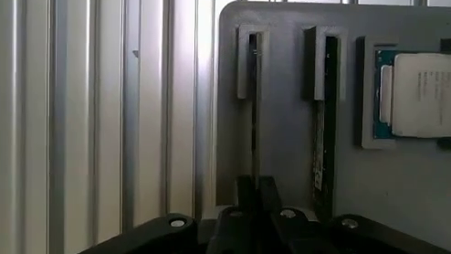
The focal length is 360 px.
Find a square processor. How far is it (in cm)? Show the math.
Position in the image: (424, 89)
Opposite edges: (424, 138), (426, 52)
Size in the image = √((426 − 424)² + (138 − 52)²) = 86 px
Real size ≈ 4.3 cm
Depth = focal length × real size ÷ size in the image = 360 × 4.3 ÷ 86 = 18.0 cm
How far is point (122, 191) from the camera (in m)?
0.199
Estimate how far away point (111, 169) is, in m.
0.198
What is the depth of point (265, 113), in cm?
19.0
